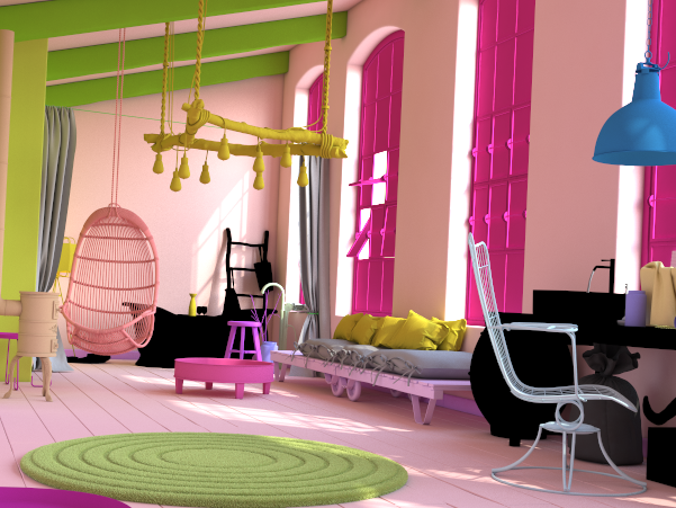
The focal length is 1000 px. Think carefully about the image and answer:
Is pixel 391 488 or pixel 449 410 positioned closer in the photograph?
pixel 391 488

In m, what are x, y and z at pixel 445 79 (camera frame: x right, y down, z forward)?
(0.96, -1.55, 8.97)

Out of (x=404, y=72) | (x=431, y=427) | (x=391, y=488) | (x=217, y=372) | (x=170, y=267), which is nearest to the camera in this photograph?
(x=391, y=488)

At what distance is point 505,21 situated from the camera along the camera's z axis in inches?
335

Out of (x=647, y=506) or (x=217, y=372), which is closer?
(x=647, y=506)

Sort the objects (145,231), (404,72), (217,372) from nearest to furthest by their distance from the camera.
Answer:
(217,372)
(145,231)
(404,72)

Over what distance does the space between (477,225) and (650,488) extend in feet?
12.9

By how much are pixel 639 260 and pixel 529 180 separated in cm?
124

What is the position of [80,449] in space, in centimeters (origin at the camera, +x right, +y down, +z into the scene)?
(-130, 99, 494)

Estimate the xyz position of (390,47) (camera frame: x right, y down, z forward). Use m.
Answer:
(0.56, -2.18, 10.69)

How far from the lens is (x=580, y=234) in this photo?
6.94 metres

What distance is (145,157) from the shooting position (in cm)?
1264

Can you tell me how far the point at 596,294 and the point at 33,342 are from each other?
4.20 metres

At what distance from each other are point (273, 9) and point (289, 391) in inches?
157

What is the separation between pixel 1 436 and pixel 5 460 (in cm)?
81

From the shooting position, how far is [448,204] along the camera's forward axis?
346 inches

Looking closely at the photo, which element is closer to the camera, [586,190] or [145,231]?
[586,190]

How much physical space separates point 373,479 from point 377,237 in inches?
246

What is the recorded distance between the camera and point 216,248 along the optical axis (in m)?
12.9

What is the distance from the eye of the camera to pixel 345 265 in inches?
440

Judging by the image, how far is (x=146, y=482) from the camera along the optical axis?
422 centimetres

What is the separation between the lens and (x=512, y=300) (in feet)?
26.6

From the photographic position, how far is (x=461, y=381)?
751cm
